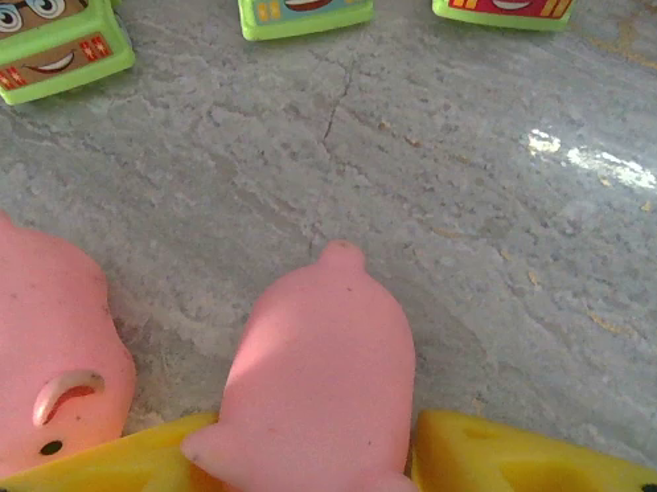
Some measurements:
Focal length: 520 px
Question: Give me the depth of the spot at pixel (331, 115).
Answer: 11.4 centimeters

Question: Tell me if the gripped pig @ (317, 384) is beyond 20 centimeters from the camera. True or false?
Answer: False

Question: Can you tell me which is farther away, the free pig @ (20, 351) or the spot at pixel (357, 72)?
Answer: The spot at pixel (357, 72)

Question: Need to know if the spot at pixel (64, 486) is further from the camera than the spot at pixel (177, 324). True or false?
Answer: False

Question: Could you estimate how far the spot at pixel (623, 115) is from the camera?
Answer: 11.1 centimeters

